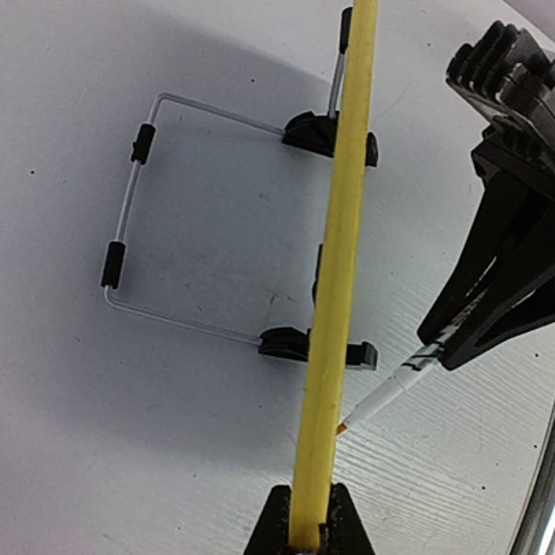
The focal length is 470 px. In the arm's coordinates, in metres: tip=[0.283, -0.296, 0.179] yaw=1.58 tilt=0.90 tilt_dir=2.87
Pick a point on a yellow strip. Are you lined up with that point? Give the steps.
Yellow strip: at (317, 441)
Where the gripper would land if lowered vertically: (213, 468)
Error right in the image ≈ -0.012 m (as if seen from straight overhead; perspective puts the point's pixel right of the landing spot)
Error up in the image ≈ 0.012 m
Image right, in the arm's axes = (cos(yaw), sin(yaw)) = (cos(1.58), sin(1.58)) = (-0.009, 1.000)
Image up, in the arm's axes = (-sin(yaw), cos(yaw)) = (-1.000, -0.009)
Move = error right × image right + error up × image up = -0.012 × (-0.009, 1.000) + 0.012 × (-1.000, -0.009) = (-0.012, -0.012) m
Goal = tip + move = (0.283, -0.296) + (-0.012, -0.012) = (0.271, -0.308) m
Length of the move = √((-0.012)² + (-0.012)²) = 0.017 m
Lined up (within 0.02 m)? 0.017 < 0.02, so yes
